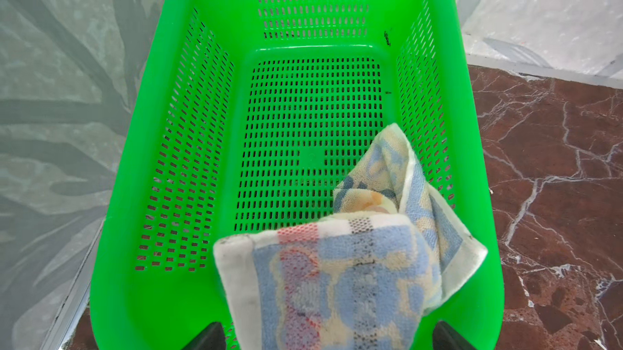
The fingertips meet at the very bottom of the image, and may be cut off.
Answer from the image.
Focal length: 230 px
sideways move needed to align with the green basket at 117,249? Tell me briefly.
Estimate: 5.7 in left.
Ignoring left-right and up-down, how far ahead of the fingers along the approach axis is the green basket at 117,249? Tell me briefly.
Around 2.8 in to go.
